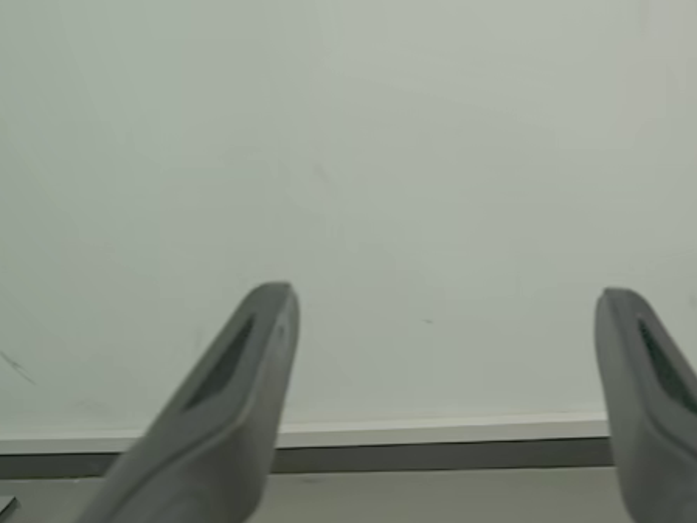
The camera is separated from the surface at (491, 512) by 79.8 cm.
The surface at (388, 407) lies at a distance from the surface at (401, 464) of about 7.8 cm.
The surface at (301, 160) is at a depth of 76.4 cm.
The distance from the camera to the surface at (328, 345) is 85.3 cm.
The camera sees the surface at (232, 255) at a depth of 83.8 cm.
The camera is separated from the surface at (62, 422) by 102.6 cm.
